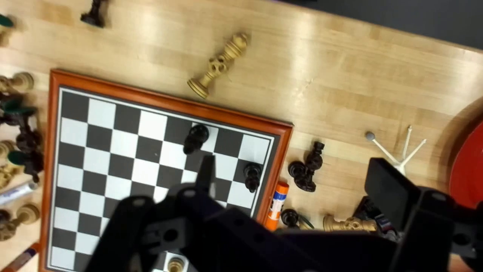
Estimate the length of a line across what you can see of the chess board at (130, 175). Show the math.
True size ≈ 37.2 cm
Opposite edges: (45, 170), (274, 185)
Apparent size = √((274 − 45)² + (185 − 170)²) = 229 px
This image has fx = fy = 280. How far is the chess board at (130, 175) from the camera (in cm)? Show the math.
Depth = focal length × true size ÷ apparent size = 280 × 37.2 ÷ 229 = 45.5 cm
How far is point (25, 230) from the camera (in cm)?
49.2
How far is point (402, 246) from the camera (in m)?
0.078
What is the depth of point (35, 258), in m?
0.498
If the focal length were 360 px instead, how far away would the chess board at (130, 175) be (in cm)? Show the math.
Depth = focal length × true size ÷ apparent size = 360 × 37.2 ÷ 229 = 58.5 cm
